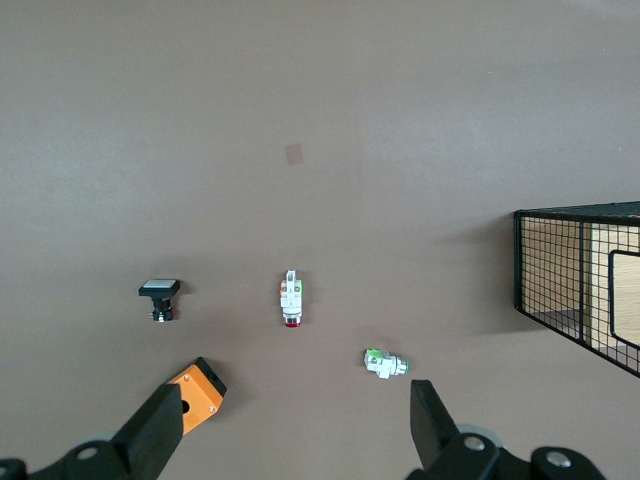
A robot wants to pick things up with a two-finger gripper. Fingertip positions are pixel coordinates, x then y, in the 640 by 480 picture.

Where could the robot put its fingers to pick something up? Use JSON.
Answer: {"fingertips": [[276, 298], [308, 296]]}

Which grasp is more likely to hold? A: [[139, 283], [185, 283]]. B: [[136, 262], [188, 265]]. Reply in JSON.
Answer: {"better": "A", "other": "misses"}

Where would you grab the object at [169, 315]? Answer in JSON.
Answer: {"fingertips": [[136, 293], [187, 297]]}

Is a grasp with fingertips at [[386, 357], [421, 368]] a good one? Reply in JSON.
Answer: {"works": false, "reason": "finger_hits_object"}

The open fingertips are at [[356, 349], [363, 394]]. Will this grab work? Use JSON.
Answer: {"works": false, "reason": "slips"}

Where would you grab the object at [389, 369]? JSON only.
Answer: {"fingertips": [[357, 356], [412, 364]]}

